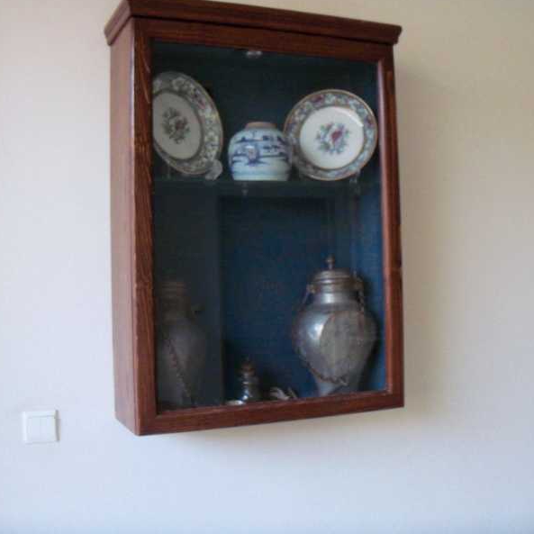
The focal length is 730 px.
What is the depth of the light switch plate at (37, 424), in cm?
184.8
